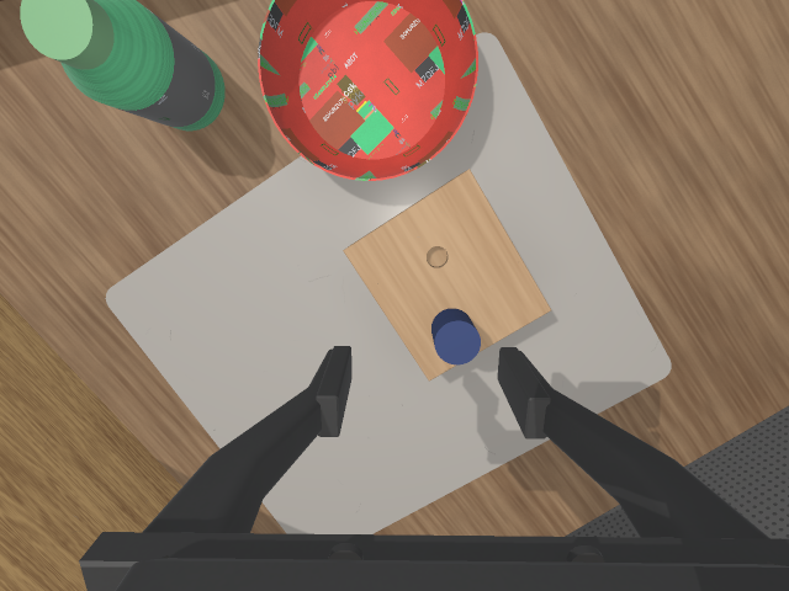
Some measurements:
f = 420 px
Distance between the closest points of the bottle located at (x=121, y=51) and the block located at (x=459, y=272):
12 centimeters
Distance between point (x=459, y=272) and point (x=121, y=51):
20 centimeters
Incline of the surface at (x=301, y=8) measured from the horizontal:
63°
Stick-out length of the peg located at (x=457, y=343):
3 centimeters
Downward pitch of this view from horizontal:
78°
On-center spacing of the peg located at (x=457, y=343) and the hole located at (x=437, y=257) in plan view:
5 centimeters
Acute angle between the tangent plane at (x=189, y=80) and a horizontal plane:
90°
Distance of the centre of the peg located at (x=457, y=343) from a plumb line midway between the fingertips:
3 centimeters
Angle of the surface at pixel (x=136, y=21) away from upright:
32°
